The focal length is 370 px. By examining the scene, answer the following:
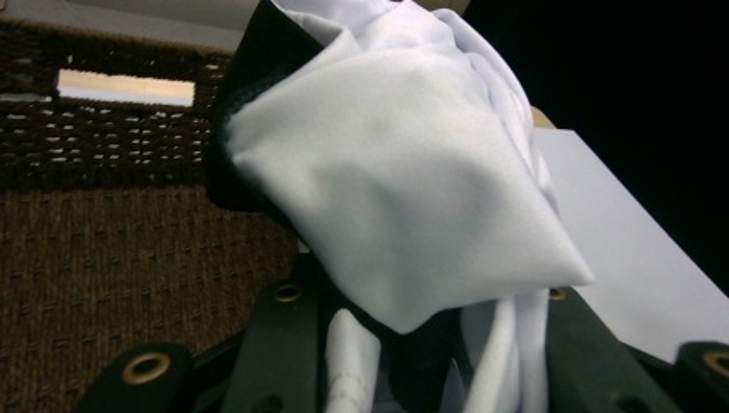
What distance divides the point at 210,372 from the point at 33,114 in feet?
0.83

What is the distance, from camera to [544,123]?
739 millimetres

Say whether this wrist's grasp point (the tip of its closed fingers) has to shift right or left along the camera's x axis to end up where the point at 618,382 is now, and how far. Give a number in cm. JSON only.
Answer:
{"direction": "right", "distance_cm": 2.5}

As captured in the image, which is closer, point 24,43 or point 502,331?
point 502,331

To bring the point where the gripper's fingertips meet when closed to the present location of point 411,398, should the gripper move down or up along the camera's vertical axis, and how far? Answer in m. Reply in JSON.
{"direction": "down", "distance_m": 0.033}

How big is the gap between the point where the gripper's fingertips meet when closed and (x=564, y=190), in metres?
0.56

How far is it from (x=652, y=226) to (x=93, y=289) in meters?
0.74

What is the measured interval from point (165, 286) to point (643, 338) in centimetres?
50.4

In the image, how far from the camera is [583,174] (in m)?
0.63

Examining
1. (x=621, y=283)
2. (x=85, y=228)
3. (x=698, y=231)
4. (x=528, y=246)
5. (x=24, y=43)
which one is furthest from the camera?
(x=698, y=231)

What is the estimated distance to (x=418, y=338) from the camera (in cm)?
7.2

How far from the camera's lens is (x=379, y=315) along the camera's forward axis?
0.231ft

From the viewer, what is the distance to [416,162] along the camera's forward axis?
0.06 metres

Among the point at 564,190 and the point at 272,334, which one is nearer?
the point at 272,334

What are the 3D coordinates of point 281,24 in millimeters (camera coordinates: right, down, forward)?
(-18, -39, 79)

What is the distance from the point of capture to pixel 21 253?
22.5 cm

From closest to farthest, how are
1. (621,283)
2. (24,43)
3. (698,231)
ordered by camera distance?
(24,43)
(621,283)
(698,231)

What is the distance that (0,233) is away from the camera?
0.23 metres

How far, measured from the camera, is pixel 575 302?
2.81 inches

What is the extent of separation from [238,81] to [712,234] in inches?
45.08

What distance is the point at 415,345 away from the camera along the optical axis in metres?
0.07

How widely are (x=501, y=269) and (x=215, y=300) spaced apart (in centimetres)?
23.6

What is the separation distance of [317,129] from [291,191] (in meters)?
0.01

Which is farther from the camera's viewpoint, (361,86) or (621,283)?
(621,283)

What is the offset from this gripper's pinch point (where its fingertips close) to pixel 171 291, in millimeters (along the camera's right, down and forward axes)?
(-138, 49, 132)

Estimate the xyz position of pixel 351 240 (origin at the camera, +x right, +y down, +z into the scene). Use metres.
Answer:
(-0.002, 0.006, 0.068)

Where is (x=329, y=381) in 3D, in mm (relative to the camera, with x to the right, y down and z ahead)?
(-6, 30, 63)
